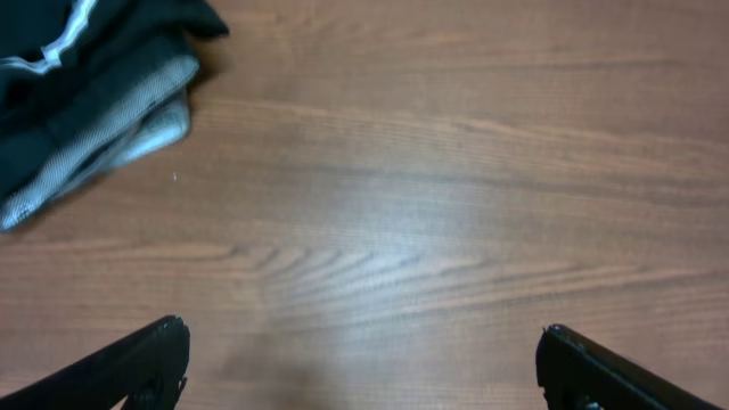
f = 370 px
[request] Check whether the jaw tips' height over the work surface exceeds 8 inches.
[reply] Yes
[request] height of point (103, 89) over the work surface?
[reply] About 3.5 inches
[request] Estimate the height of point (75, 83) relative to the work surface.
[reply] About 3.8 inches
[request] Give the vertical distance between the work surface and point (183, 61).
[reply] About 2.9 inches
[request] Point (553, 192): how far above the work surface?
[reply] About 0.0 inches
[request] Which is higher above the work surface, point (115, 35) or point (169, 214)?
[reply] Point (115, 35)
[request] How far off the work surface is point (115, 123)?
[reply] About 2.4 inches
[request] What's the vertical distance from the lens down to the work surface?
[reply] About 14.4 inches
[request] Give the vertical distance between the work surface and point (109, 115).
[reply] About 2.7 inches
